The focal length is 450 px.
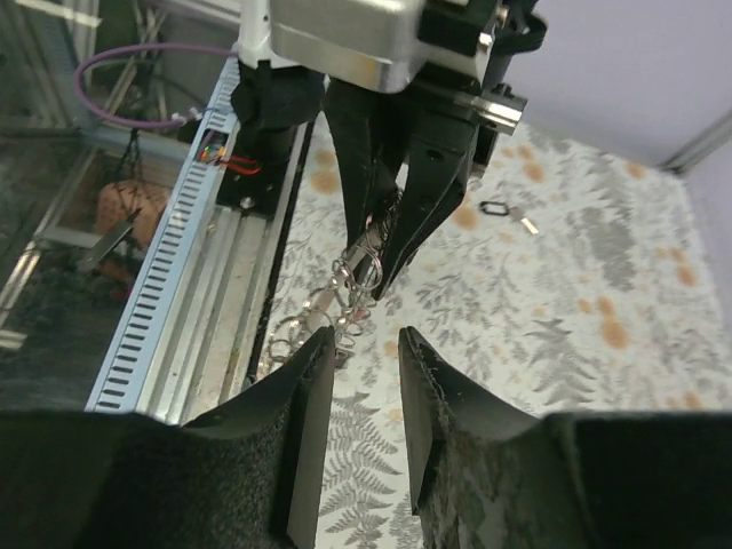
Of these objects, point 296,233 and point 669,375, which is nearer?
point 296,233

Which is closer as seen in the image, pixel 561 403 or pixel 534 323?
pixel 561 403

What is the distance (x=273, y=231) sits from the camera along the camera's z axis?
53.0 cm

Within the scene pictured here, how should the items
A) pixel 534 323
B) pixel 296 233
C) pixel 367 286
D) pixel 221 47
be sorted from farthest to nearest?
pixel 221 47 → pixel 534 323 → pixel 296 233 → pixel 367 286

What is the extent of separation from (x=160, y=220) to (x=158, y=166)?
7.5 cm

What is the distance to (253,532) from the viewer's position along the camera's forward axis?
0.201 ft

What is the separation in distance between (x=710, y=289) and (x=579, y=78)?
1.368 feet

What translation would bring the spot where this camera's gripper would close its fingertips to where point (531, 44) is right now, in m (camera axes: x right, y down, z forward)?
(0.062, -0.108, 0.020)

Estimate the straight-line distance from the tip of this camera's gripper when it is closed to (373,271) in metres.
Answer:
0.081

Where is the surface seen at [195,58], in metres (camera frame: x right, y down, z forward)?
(-0.245, -0.309, 0.621)

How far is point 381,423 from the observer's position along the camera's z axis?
0.469 metres

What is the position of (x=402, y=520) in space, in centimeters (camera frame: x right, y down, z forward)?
(3.1, 23.5, 43.3)

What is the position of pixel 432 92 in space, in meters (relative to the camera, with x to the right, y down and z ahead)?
(0.023, -0.070, 0.165)

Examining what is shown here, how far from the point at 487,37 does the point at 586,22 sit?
72.0 centimetres

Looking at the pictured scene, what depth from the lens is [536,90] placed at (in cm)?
79.3

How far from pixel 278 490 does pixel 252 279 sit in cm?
44.7

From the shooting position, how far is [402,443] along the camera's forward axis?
46.6cm

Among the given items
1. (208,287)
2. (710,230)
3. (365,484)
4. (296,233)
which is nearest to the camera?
(365,484)

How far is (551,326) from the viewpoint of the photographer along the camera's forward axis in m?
0.593

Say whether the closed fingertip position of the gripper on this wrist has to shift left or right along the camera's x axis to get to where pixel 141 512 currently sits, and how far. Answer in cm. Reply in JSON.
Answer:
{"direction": "left", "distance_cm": 1.7}

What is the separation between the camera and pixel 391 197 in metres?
0.236

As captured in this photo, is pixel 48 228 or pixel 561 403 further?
pixel 561 403

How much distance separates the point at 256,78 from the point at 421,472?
42.9 cm

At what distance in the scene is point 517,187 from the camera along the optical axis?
0.693 metres

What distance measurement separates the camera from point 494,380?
1.745 ft

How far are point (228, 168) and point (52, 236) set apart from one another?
0.649ft

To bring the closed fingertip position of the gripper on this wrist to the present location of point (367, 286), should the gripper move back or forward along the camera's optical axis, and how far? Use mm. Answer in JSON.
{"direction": "forward", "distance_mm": 77}
